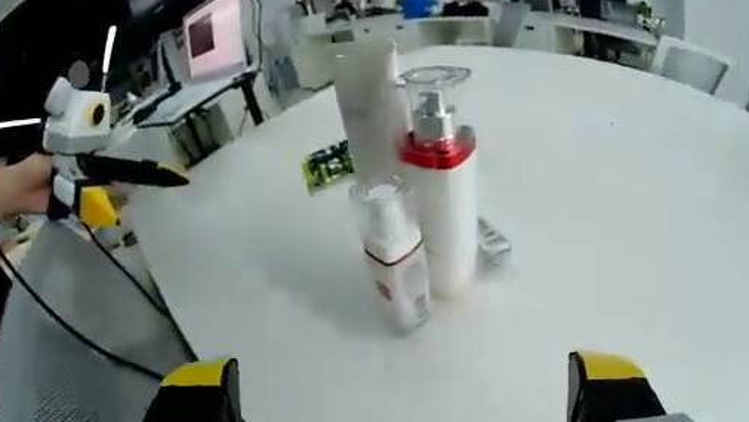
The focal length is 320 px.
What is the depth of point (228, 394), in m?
0.08
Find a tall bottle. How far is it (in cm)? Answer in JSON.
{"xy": [438, 153], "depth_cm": 16.8}
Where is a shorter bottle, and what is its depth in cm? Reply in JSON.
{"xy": [395, 256], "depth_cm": 17.1}
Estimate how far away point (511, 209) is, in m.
0.31
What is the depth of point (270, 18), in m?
3.41
